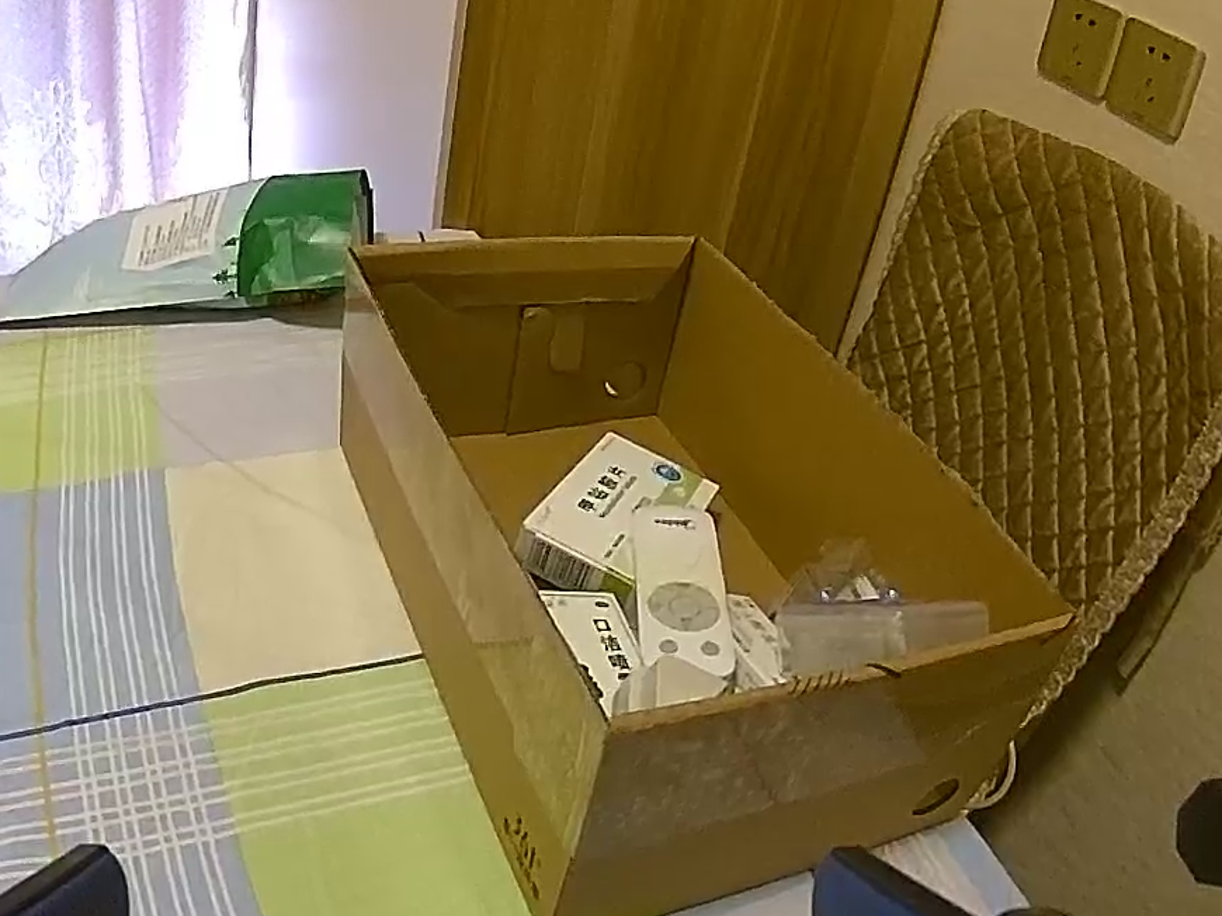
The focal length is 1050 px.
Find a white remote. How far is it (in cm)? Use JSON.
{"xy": [680, 569], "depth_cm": 46.9}
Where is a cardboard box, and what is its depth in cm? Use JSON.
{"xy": [485, 360], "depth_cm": 58.3}
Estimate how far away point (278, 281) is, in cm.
67.8
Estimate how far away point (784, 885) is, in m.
0.41
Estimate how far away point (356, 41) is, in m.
0.97
